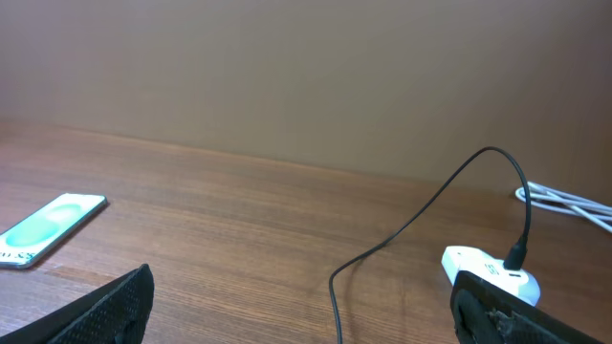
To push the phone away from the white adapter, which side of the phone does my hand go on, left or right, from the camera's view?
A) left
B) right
B

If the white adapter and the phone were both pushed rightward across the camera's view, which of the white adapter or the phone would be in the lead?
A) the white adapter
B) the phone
A

